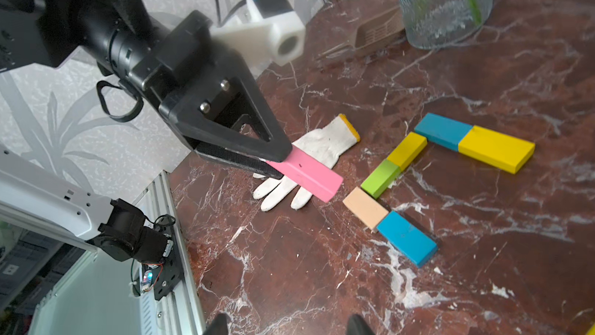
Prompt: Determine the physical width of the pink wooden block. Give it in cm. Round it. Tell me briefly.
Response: The pink wooden block measures 2 centimeters across.

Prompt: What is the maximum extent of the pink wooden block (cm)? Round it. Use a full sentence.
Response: Measured along its longest side, the pink wooden block is about 4 centimeters.

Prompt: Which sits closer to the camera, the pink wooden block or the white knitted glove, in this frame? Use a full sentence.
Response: The pink wooden block and the white knitted glove differ in depth, and the closer of them is the pink wooden block.

